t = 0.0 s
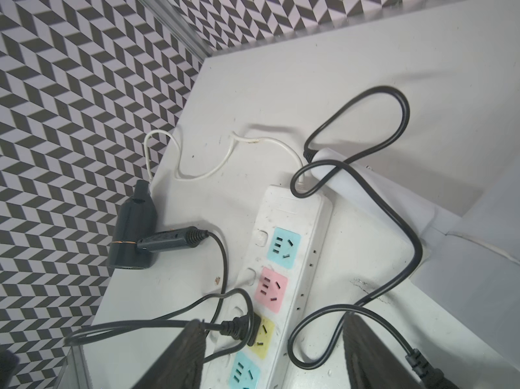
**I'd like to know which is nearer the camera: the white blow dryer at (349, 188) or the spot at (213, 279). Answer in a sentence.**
The white blow dryer at (349, 188) is closer.

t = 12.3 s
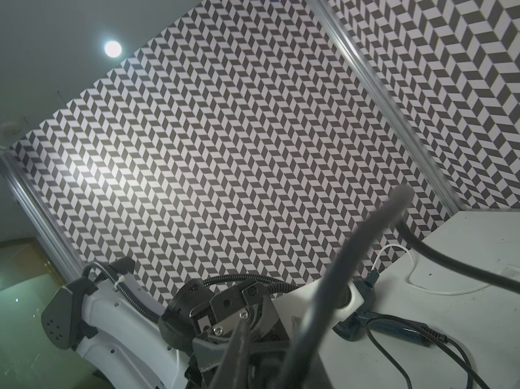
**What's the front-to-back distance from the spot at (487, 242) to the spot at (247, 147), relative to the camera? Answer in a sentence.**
Depth difference is 209 millimeters.

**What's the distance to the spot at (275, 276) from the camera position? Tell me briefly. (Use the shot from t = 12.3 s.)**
About 639 millimeters.

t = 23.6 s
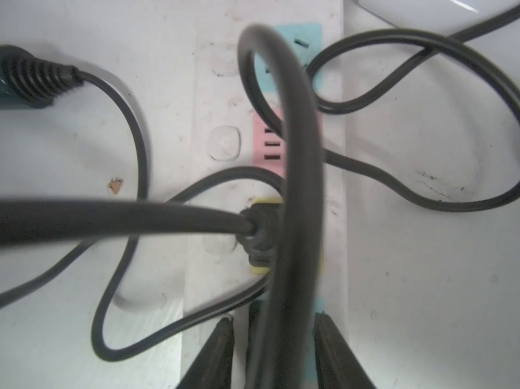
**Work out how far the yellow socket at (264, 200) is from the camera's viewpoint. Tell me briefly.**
Estimated at 106 millimeters.

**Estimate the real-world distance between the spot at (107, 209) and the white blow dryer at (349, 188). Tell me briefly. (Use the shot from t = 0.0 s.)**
Roughly 539 millimeters.

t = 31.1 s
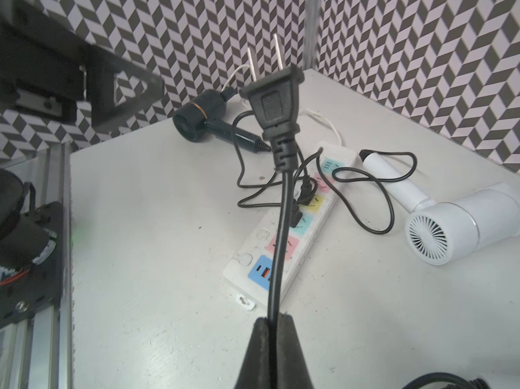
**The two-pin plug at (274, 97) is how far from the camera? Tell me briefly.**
Around 91 millimeters.

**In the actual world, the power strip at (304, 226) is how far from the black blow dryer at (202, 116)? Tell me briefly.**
About 319 millimeters, straight-line.

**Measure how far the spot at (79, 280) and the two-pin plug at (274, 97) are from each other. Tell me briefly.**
Close to 365 millimeters.

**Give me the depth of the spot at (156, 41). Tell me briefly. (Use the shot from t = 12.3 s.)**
Approximately 650 millimeters.

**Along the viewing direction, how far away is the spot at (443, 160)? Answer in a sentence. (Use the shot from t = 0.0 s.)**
That's 194 millimeters.

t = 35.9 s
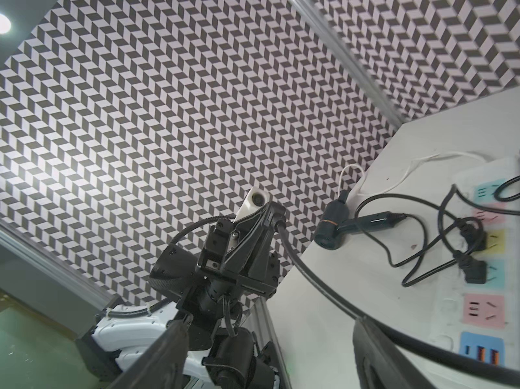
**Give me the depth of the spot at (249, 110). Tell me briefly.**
676 millimeters or so.

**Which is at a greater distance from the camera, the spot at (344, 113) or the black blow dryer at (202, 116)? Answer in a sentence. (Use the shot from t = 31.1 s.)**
The farther one is the spot at (344, 113).

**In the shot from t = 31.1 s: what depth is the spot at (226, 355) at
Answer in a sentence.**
It's about 238 millimeters away.

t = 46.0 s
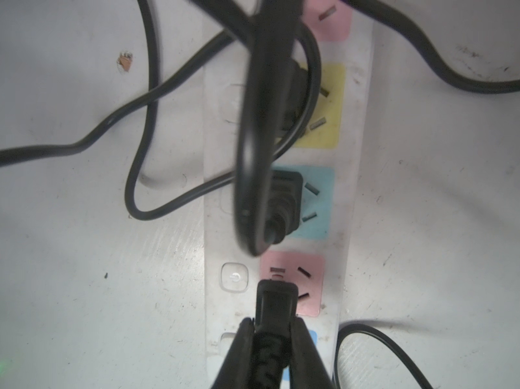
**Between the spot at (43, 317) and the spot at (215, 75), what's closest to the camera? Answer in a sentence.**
The spot at (215, 75) is the nearer one.

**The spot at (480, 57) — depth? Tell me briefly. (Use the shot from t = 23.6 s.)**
Maybe 111 millimeters.

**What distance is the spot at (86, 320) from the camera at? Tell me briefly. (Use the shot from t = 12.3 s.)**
Roughly 294 millimeters.

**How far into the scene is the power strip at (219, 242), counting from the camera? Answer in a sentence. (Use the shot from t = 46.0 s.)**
I'd estimate 123 millimeters.

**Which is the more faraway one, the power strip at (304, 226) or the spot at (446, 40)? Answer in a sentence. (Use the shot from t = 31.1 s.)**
That would be the spot at (446, 40).

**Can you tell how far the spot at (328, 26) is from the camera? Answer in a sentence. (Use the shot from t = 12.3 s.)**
I'd estimate 662 millimeters.

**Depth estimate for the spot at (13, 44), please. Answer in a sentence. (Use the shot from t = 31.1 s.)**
The camera is 138 millimeters from the spot at (13, 44).

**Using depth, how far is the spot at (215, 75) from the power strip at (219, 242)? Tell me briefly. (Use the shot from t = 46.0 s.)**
Approximately 82 millimeters.

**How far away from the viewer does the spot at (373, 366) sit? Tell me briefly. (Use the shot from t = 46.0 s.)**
Estimated at 154 millimeters.

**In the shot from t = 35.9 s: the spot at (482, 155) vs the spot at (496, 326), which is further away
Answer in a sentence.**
That's the spot at (482, 155).

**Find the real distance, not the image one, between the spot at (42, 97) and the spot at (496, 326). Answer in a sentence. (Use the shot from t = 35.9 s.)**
It comes to 940 millimeters.

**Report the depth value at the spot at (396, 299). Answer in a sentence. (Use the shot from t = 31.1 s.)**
It's roughly 269 millimeters from the lens.

